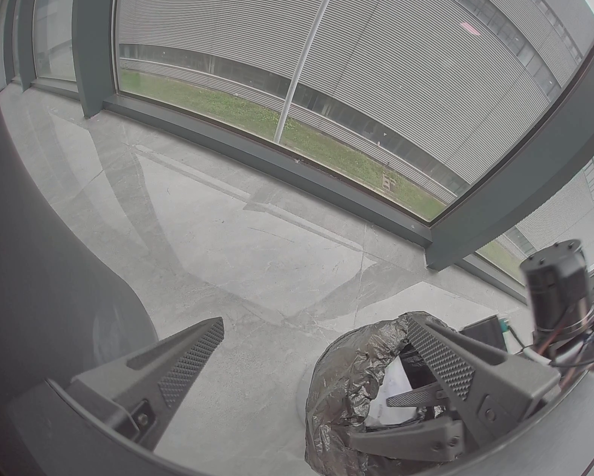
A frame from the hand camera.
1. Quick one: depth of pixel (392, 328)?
around 178 millimeters
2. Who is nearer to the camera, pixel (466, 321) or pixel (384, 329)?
pixel (384, 329)
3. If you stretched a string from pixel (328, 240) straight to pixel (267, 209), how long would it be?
around 182 millimeters
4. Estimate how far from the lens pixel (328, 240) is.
around 524 millimeters
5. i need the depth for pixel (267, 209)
around 515 millimeters
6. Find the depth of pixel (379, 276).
around 514 millimeters
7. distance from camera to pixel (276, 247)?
around 468 millimeters
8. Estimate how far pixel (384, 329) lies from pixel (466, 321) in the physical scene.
around 638 millimeters
